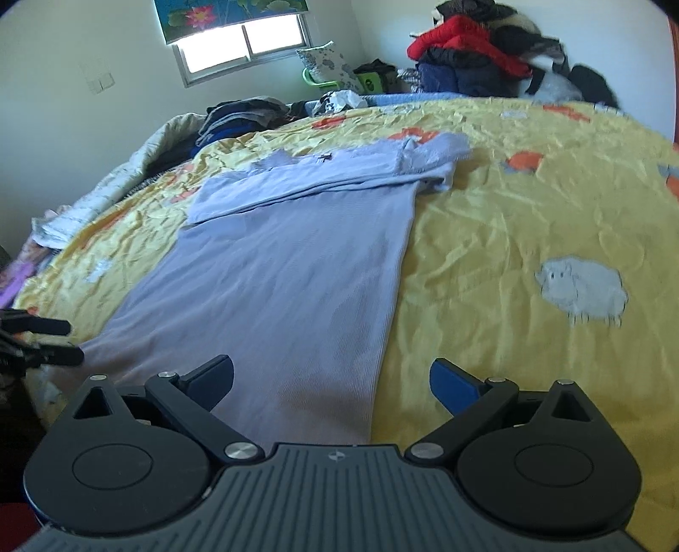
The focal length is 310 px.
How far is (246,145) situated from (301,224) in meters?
0.581

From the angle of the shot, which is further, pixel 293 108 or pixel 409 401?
pixel 293 108

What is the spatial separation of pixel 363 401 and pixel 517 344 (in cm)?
9.0

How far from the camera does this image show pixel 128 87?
1476 mm

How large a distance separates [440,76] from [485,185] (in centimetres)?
140.1

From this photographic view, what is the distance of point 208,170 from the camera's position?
65.4 cm

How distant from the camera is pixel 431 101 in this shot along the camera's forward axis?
2.313ft

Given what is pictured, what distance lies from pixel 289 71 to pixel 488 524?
106.14 inches

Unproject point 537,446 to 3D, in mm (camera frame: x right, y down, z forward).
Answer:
(43, 35, 50)

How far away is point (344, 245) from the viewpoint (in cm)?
26.2

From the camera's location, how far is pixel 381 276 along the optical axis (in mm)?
219

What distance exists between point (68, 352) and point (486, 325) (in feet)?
1.069

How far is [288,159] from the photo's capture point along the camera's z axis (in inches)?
19.44

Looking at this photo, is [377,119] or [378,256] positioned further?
[377,119]

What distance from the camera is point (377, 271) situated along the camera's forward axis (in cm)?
22.5

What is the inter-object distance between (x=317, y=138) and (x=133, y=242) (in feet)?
1.300

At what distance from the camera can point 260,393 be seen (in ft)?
0.554

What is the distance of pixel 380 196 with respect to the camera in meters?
0.320

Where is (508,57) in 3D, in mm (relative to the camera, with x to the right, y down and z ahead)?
(892, -1151, 1118)

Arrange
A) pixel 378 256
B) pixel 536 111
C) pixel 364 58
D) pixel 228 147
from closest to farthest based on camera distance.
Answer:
pixel 378 256 → pixel 536 111 → pixel 228 147 → pixel 364 58

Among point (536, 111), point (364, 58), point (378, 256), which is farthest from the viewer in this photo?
point (364, 58)

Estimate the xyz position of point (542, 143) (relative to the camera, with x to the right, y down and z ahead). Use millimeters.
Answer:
(310, -208, 360)

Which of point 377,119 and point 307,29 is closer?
point 377,119
